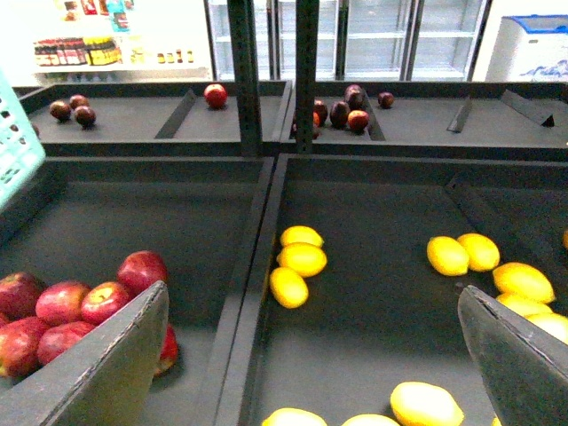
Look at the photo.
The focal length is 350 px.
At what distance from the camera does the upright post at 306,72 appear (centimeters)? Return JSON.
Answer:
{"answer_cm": 82.5}
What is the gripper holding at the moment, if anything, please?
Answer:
Nothing; its jaws are open.
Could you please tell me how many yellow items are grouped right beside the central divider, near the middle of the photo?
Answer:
There are three yellow items grouped there.
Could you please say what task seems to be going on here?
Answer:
It looks like the task is picking produce from a store display, perhaps to put into the green basket.
